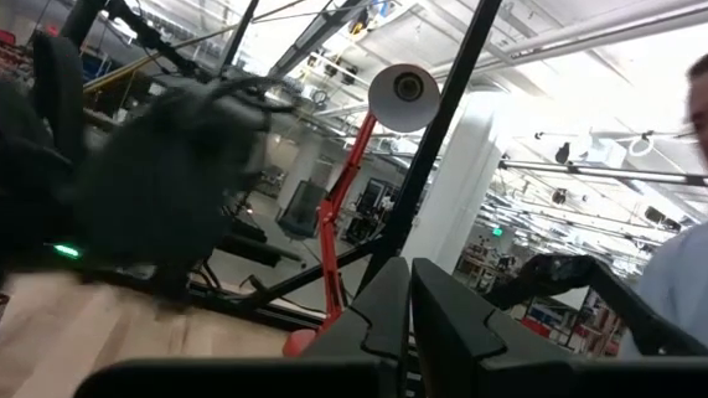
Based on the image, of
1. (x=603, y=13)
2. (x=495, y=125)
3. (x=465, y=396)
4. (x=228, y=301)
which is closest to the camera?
(x=465, y=396)

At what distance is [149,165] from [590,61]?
13.556 feet

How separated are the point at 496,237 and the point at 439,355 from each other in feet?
19.390

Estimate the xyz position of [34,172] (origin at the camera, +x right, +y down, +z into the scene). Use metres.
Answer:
(-0.150, -0.012, 0.194)

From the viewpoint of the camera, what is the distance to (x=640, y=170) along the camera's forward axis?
14.322 ft

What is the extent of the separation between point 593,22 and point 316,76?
3.537m

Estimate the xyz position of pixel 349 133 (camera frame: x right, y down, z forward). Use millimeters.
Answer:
(-62, -898, 5552)

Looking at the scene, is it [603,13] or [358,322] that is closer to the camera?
[358,322]

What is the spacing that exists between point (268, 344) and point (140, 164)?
0.752 m

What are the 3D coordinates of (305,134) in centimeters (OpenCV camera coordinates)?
(-65.2, -87.3, 552.9)

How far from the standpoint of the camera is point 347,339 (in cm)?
6.3

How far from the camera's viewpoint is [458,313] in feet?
0.235

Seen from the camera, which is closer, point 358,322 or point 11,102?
point 358,322

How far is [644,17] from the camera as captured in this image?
8.706 feet

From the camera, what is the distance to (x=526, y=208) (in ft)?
18.223

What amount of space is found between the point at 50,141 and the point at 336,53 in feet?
18.649

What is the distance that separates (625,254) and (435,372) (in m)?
6.309

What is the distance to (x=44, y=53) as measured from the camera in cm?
22.6

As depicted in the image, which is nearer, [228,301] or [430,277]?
[430,277]

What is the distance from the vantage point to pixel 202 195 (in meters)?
0.184

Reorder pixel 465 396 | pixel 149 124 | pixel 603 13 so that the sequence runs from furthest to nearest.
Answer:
pixel 603 13 > pixel 149 124 > pixel 465 396

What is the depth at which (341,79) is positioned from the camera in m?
5.558

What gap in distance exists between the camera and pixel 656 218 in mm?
5034
